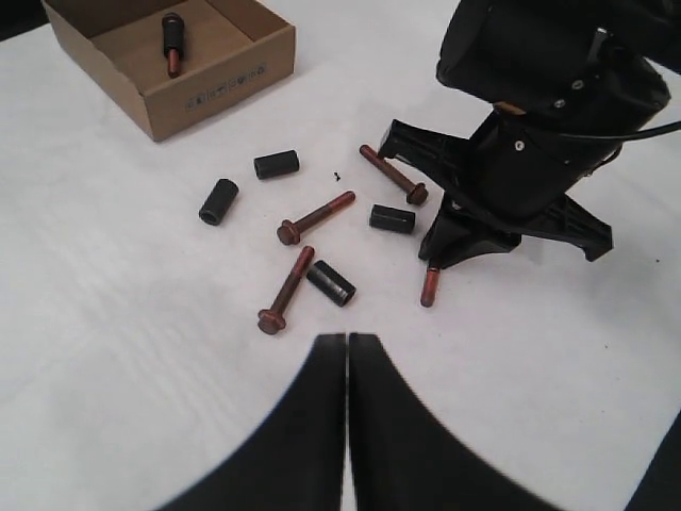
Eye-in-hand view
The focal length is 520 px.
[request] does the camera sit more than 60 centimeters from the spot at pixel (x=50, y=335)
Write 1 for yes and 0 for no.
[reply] 0
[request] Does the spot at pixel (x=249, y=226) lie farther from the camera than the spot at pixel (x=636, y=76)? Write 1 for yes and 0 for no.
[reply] 1
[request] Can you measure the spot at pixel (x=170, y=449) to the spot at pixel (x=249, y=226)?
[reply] 16.1 centimeters
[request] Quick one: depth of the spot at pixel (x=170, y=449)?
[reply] 30.8 centimeters
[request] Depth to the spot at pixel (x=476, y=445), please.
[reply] 33.1 centimeters
